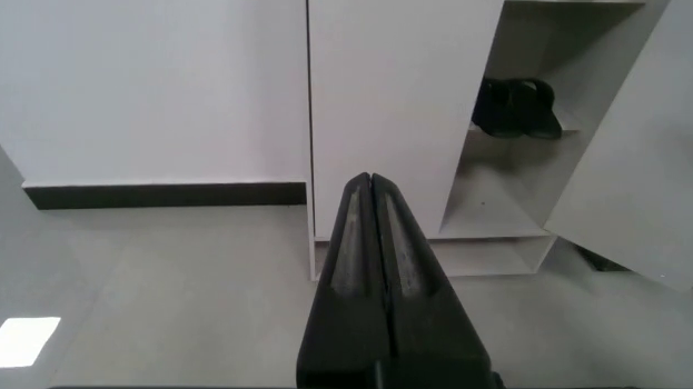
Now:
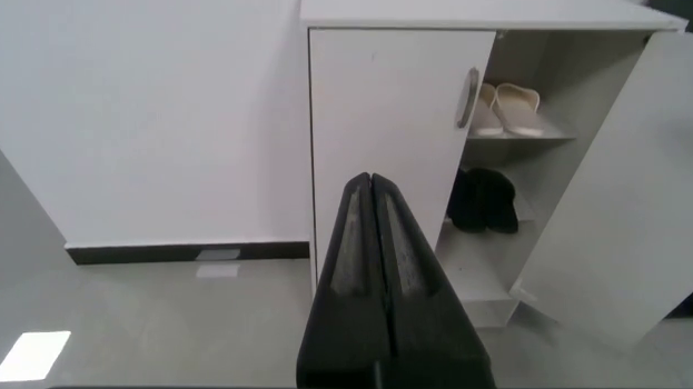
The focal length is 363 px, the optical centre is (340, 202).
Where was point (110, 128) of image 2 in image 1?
[65, 25]
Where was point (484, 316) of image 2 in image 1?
[508, 262]
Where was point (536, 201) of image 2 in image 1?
[578, 109]
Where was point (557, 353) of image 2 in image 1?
[599, 303]
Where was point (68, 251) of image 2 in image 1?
[26, 191]
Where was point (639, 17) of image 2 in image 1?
out of view
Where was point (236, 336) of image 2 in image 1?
[220, 283]
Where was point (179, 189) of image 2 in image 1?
[153, 111]
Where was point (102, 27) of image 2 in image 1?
out of view
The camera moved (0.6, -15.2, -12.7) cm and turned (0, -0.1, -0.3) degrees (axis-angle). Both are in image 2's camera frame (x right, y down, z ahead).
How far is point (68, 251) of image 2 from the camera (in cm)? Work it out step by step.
Same point in image 1: (26, 191)
Lens distortion: small
With the camera's turn undone = (26, 191) rotated by (0, 0.1, 0.3) degrees = (27, 189)
Disparity in y = 189 - 251 = -62 px
Pixels from centre = 189 - 202 = -13 px
Depth = (focal length · move down - pixels from centre · move ahead) / disparity = (363 · (-15.2) - (-13) · (-12.7)) / (-62) = (-5517.6 - 165.1) / (-62) = -5682.7 / (-62) = 91.7 cm
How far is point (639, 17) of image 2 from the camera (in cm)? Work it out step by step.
Same point in image 1: out of view, so can't triangulate
Depth ≈ 46.9 cm
